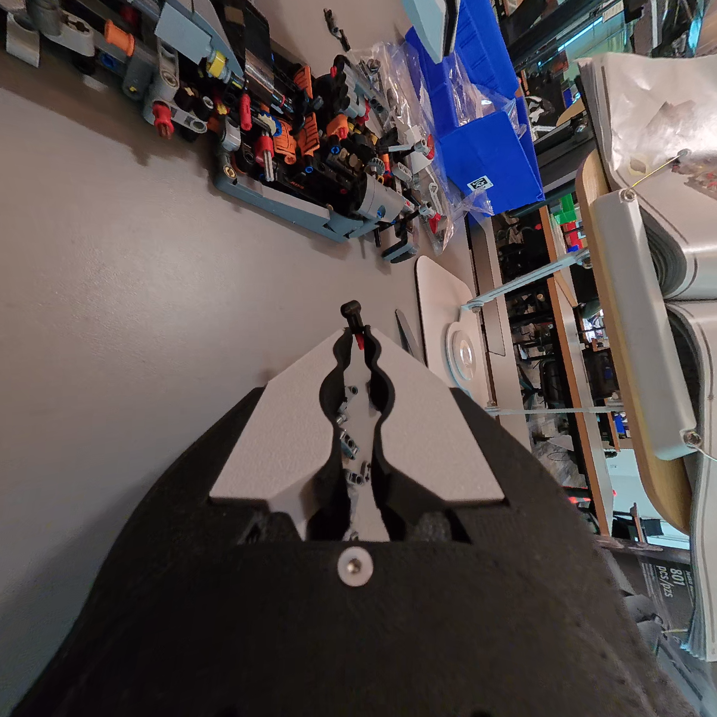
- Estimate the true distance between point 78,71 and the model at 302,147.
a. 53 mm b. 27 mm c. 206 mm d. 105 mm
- d
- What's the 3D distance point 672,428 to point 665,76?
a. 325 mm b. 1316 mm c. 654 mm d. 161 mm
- a
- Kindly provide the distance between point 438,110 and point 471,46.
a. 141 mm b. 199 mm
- b
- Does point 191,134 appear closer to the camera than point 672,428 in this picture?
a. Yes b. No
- a
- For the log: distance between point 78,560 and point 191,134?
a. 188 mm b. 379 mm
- a
